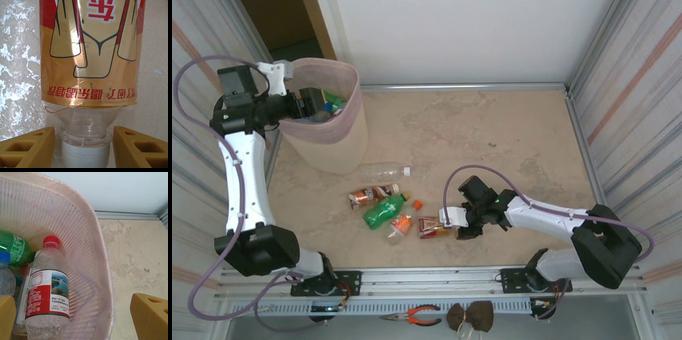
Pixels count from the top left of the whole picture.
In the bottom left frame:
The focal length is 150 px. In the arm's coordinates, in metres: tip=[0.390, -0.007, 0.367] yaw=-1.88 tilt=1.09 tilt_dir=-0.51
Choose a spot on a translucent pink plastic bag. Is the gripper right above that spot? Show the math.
Translucent pink plastic bag: pixel (75, 230)
Where the gripper would land: (37, 323)
Gap right in the image ≈ 0.044 m
Gap up in the image ≈ 0.140 m
Image right, in the arm's axes = (cos(yaw), sin(yaw)) = (cos(-1.88), sin(-1.88)) = (-0.304, -0.953)
Image up, in the arm's axes = (-sin(yaw), cos(yaw)) = (0.953, -0.304)
Move = gap right * image right + gap up * image up = 0.044 * (-0.304, -0.953) + 0.140 * (0.953, -0.304) = (0.120, -0.084) m
Target = tip + move = (0.390, -0.007) + (0.120, -0.084) = (0.510, -0.091) m
Distance to move = sqrt(0.120^2 + (-0.084)^2) = 0.146 m
Lined up (within 0.02 m)? 0.146 >= 0.02, so no
